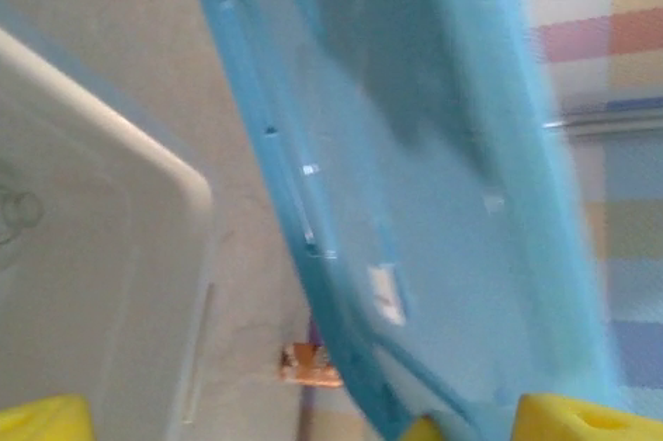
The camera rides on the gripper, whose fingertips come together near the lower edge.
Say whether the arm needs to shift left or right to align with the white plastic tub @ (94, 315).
left
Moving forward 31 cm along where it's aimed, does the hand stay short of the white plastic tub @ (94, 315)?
no
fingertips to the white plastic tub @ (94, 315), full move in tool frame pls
left: 14.0 cm, down: 15.8 cm and forward: 24.3 cm
